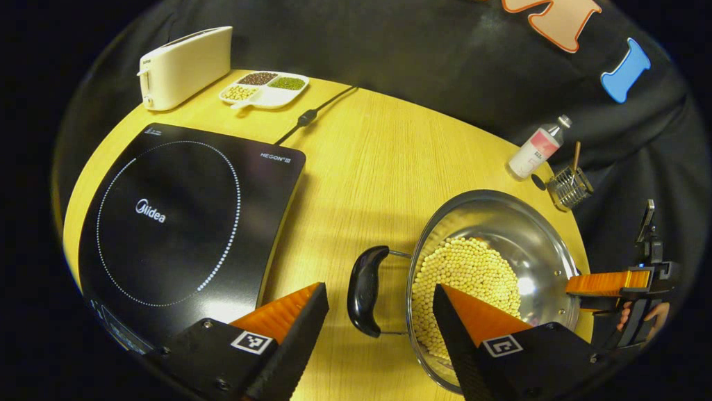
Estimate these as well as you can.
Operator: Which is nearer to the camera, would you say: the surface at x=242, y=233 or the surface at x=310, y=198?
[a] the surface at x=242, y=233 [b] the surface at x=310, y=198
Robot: a
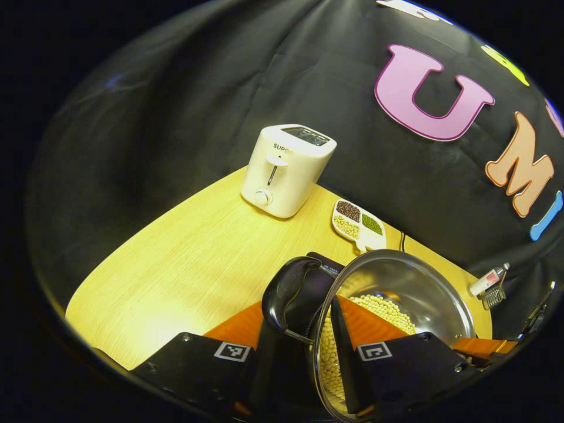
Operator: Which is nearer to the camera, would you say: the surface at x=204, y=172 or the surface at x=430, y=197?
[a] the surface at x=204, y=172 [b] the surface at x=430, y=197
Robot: b
